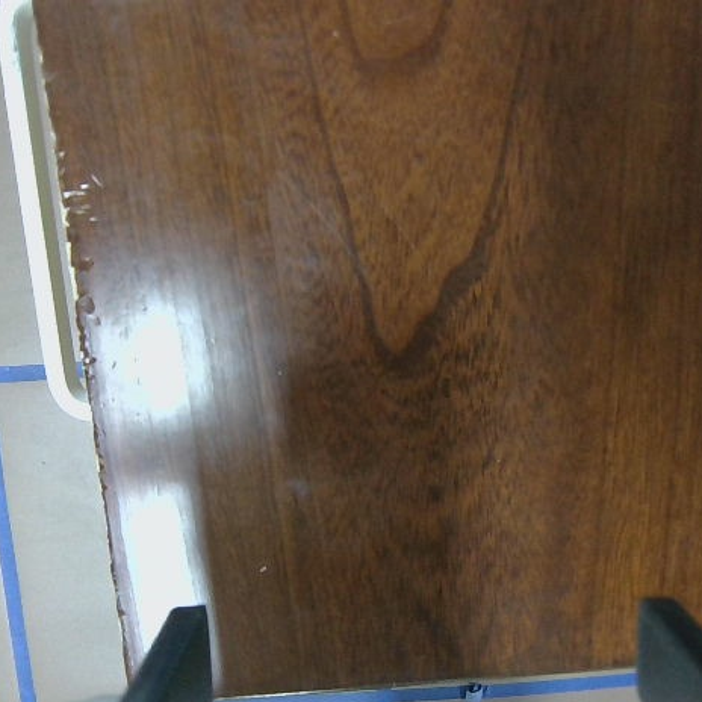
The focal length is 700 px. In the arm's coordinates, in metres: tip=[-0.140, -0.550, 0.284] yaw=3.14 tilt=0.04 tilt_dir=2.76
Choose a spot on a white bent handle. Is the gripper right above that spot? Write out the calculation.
White bent handle: pixel (38, 192)
Spot straight below the gripper: (394, 507)
Error right in the image: about -0.131 m
Error up in the image: about 0.112 m
Image right, in the arm's axes = (cos(yaw), sin(yaw)) = (cos(3.14), sin(3.14)) = (-1.000, 0.002)
Image up, in the arm's axes = (-sin(yaw), cos(yaw)) = (-0.002, -1.000)
Move = error right * image right + error up * image up = -0.131 * (-1.000, 0.002) + 0.112 * (-0.002, -1.000) = (0.131, -0.112) m
New position = tip + move = (-0.140, -0.550) + (0.131, -0.112) = (-0.009, -0.662) m
Distance to move = sqrt(0.131^2 + (-0.112)^2) = 0.172 m
Lined up (within 0.02 m)? 0.172 >= 0.02, so no
